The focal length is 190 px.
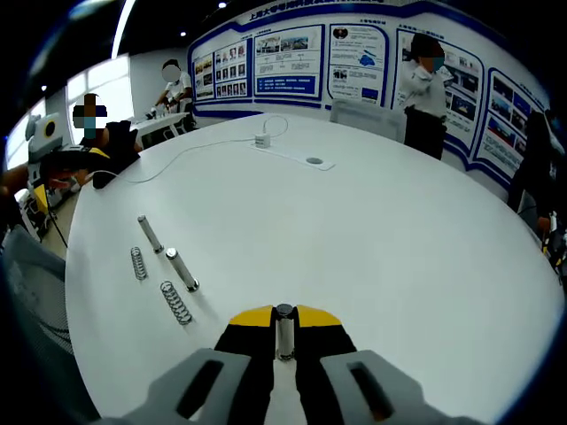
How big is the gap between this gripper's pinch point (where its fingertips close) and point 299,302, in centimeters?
5.0

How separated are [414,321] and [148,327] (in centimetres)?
27.9

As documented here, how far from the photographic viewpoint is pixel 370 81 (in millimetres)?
1410

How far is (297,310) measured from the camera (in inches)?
3.88

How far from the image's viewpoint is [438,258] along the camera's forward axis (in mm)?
207

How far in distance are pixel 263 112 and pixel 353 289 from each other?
9.705 feet

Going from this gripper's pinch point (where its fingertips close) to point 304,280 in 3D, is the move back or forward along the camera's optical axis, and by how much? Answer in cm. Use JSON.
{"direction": "forward", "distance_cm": 6.5}

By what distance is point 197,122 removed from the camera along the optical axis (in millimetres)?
3934

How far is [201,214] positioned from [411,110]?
3.980 ft

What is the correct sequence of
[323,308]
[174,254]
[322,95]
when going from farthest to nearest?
1. [322,95]
2. [323,308]
3. [174,254]

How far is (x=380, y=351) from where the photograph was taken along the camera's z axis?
12.4 cm

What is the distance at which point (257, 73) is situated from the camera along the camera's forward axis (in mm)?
2157

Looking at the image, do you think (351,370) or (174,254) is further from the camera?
(174,254)

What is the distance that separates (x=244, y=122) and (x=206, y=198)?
0.699m

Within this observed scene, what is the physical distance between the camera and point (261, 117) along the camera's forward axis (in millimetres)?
952

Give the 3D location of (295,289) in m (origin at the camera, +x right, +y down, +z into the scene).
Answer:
(0.009, 0.073, 0.181)

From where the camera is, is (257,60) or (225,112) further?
(225,112)

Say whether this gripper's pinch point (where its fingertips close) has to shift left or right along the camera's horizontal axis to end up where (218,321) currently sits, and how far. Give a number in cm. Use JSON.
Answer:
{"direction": "left", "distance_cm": 6.9}

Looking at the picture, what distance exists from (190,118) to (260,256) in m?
2.801

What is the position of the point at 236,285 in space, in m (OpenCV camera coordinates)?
(-0.053, 0.070, 0.182)

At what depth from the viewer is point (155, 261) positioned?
0.195m

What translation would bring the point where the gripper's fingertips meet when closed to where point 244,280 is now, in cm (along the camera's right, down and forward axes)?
(-4.9, 0.4, 6.3)

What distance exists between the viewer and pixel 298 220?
0.869 feet

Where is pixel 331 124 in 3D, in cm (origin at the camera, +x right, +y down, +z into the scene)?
(23.1, -48.6, 85.3)

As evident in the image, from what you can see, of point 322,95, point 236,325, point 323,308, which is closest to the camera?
point 236,325

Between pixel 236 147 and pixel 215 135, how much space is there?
0.208 meters

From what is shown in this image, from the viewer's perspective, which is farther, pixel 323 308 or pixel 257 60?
pixel 257 60
